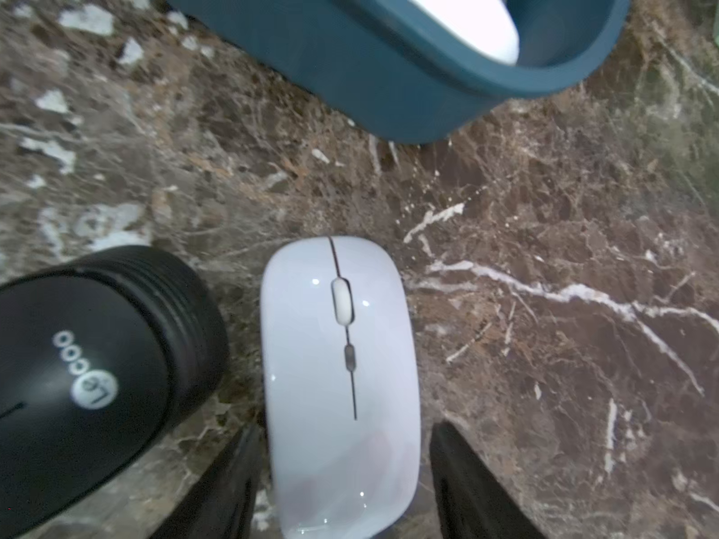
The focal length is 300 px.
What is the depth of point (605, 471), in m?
0.174
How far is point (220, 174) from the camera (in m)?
0.117
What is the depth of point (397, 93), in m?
0.098
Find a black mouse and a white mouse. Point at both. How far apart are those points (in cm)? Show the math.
Black mouse: at (72, 364), depth ≈ 7.5 cm
White mouse: at (344, 439), depth ≈ 10.2 cm
Gap in the image plane ≈ 7.5 cm
Depth gap = 10.2 - 7.5 = 2.7 cm
Distance = √(gap in the image plane² + depth gap²) = √(7.5² + 2.7²) = 8.0 cm
